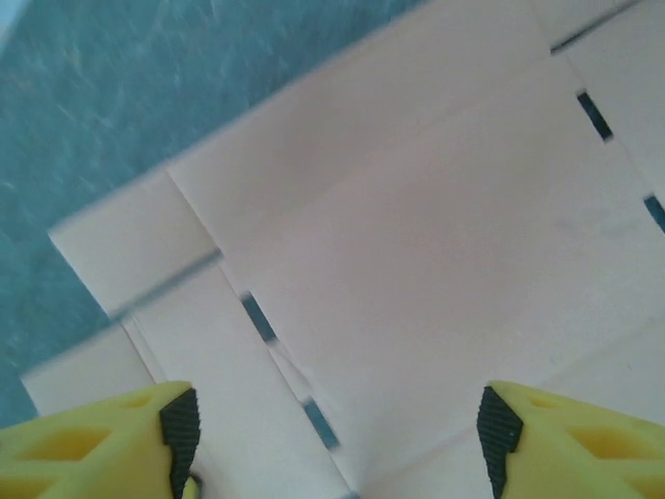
### What depth would a depth sensor at the camera report for the point at (297,71)?
It's about 8.7 inches away.

### Camera-to-point at (139,155) range?
It's roughly 11.0 inches from the lens.

### What depth does the camera see the point at (302,18) at?
It's roughly 8.5 inches from the lens.

### how far the point at (302,18) from the point at (234,37)
Around 1.9 inches.

### Give an estimate of the distance between the point at (644,415) and the point at (297,71).
roughly 8.8 inches

